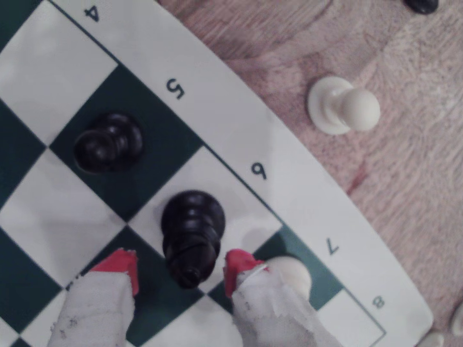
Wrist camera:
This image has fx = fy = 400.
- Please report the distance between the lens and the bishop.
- 10.6 cm
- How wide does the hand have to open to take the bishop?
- 1.7 cm
